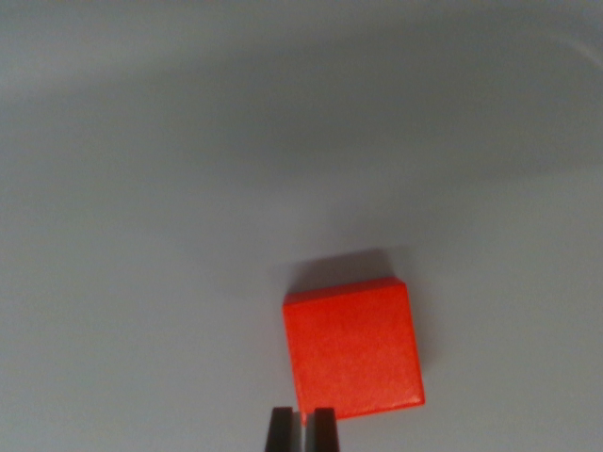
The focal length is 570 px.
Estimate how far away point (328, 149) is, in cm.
22.3
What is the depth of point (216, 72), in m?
0.222
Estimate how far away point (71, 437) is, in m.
0.223
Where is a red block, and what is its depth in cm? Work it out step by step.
Position in the image: (350, 334)
Edges: (342, 286), (363, 413)
Apparent size = √((363 − 342)² + (413 − 286)²) = 129 px
Physical size ≈ 4.6 cm
Depth = focal length × physical size ÷ apparent size = 570 × 4.6 ÷ 129 = 20.3 cm
